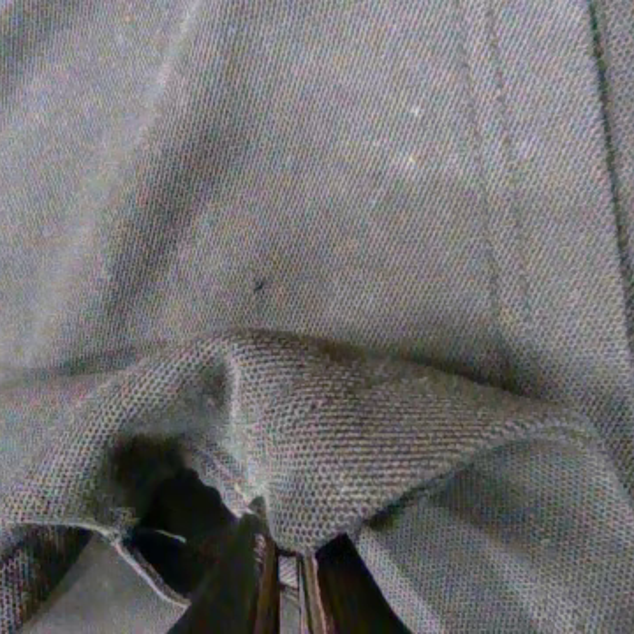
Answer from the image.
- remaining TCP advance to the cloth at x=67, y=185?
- Roughly 6.2 centimetres.
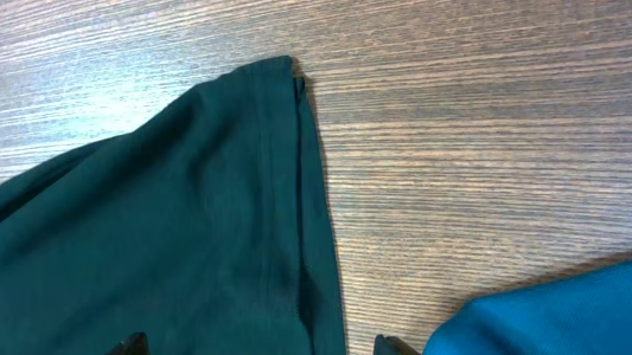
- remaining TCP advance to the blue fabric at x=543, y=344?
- Roughly 4.0 centimetres.
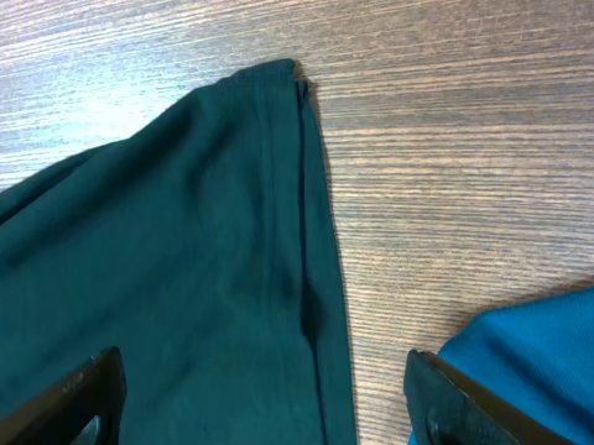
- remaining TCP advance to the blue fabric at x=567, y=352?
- Roughly 4.1 centimetres.
